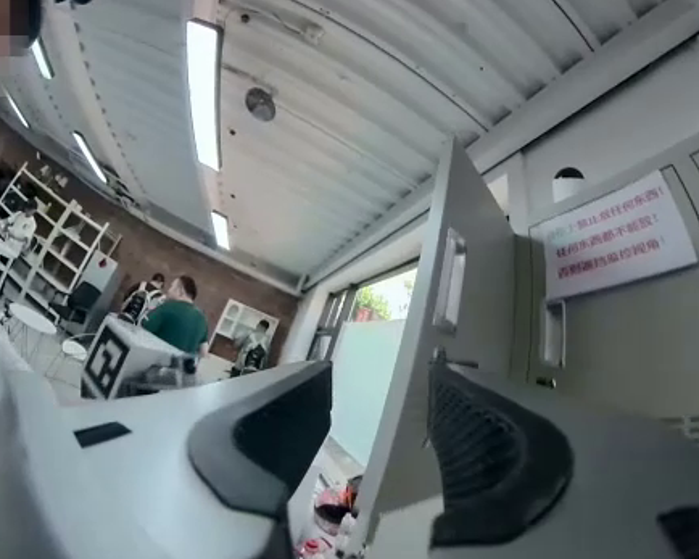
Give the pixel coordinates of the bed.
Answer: I can't spot any bed.
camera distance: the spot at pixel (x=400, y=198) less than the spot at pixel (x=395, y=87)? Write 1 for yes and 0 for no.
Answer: 0
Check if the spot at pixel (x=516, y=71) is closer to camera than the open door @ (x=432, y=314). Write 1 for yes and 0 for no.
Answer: 0
